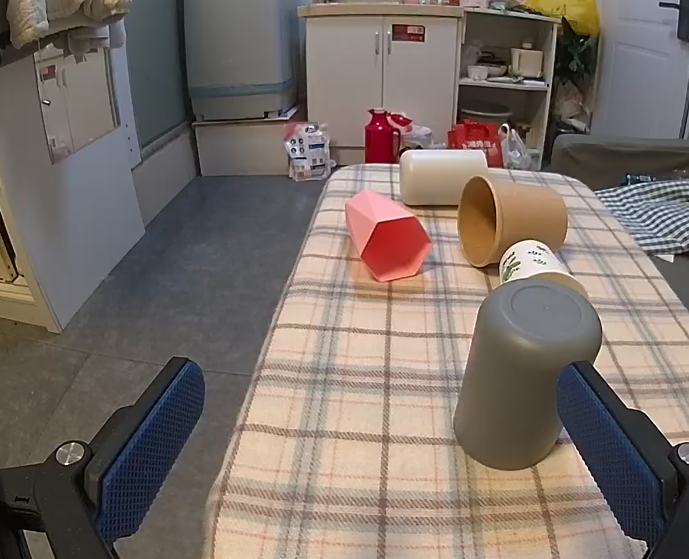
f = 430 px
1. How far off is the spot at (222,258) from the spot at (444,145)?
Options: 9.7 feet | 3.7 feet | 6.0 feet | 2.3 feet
3.7 feet
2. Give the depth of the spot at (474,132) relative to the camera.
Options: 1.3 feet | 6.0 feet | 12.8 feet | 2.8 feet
6.0 feet
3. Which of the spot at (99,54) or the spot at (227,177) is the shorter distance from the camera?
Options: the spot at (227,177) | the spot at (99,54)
the spot at (99,54)
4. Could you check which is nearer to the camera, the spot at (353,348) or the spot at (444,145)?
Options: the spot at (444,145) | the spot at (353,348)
the spot at (353,348)
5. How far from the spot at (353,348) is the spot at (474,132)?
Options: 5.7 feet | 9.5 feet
5.7 feet
